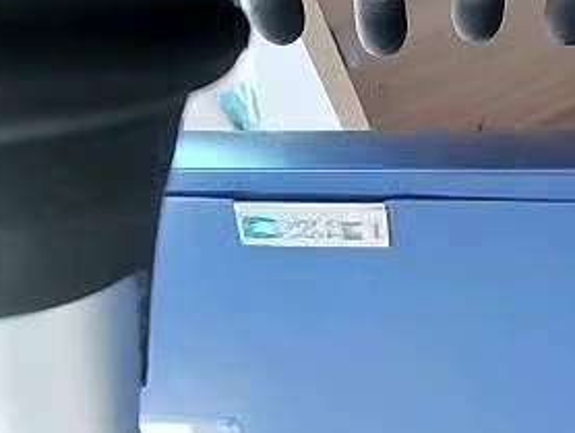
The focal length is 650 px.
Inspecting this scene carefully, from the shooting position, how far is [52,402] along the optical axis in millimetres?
75

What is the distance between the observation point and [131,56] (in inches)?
2.24

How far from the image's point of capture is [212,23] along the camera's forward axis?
2.44 inches

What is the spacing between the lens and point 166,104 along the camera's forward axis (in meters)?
0.06

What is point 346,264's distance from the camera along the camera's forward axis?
14.1cm

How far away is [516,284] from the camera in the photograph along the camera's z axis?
134mm

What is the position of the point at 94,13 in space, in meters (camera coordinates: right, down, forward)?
(-0.016, -0.017, 0.055)

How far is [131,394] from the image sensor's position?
83mm

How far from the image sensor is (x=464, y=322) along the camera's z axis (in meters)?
0.14

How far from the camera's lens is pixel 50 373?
0.07 m

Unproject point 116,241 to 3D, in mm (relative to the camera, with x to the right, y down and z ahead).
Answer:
(-17, 2, 68)

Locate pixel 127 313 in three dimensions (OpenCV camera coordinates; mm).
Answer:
(-18, 11, 75)
